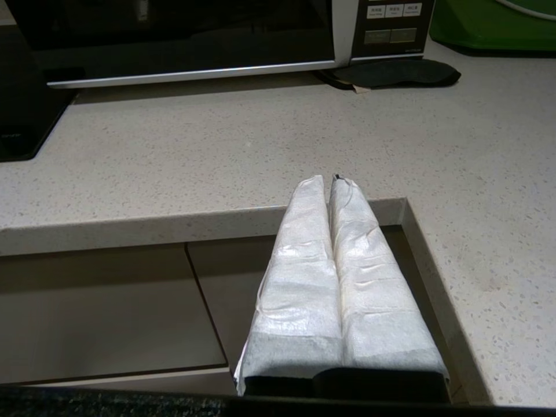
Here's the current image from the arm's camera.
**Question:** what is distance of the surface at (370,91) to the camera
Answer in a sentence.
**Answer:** From where the picture was taken, the surface at (370,91) is about 46.6 centimetres away.

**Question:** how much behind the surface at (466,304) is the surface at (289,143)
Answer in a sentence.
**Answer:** Relative to the surface at (466,304), the surface at (289,143) is further back by 13.4 centimetres.

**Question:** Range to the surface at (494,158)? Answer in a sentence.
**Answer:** From the viewpoint of this photo, the surface at (494,158) is 36.4 centimetres away.

